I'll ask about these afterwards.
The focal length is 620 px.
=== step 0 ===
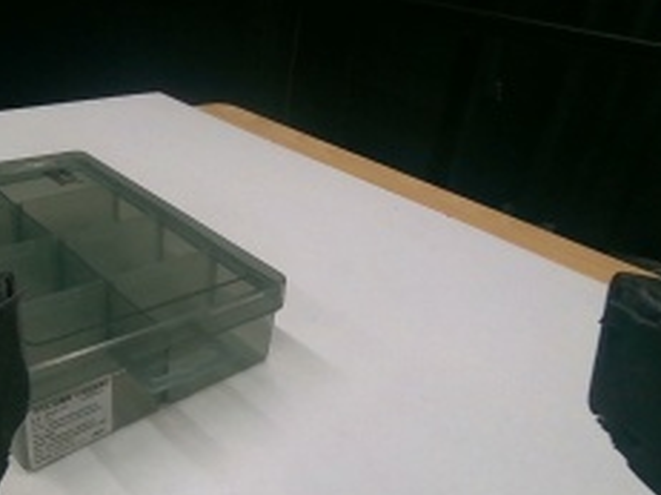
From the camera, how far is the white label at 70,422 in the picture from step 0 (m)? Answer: 0.221
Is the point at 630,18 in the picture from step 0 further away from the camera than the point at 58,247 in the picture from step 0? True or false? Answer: True
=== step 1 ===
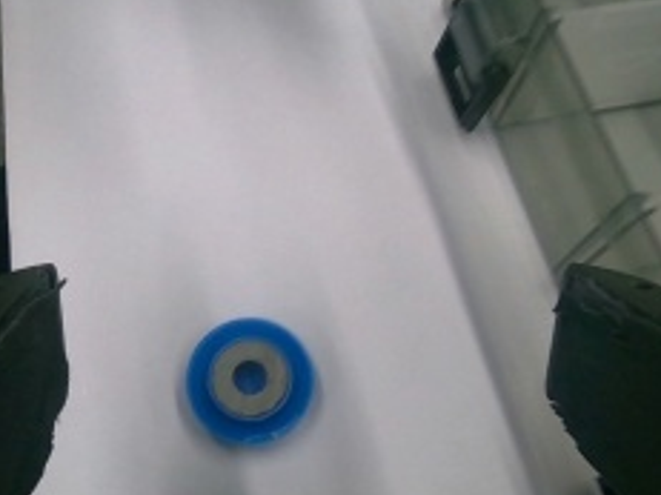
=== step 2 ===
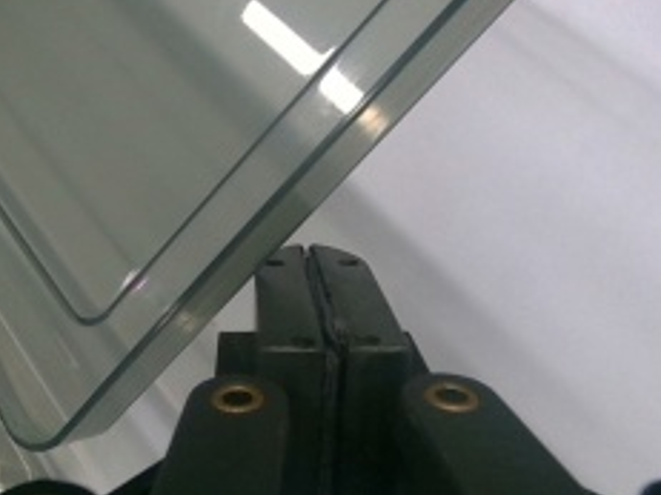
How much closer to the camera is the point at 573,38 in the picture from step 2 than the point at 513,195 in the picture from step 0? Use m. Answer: 1.963
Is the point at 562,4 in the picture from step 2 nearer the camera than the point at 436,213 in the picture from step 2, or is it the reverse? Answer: point at 436,213 in the picture from step 2
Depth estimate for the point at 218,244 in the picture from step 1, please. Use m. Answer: 0.159
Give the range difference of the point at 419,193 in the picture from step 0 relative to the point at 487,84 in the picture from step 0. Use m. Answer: -1.041
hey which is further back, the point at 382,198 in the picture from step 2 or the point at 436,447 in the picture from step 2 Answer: point at 382,198 in the picture from step 2
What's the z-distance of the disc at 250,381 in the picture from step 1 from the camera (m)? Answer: 0.139
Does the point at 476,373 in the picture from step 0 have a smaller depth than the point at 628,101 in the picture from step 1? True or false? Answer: False
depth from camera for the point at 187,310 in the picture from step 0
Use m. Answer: 0.248
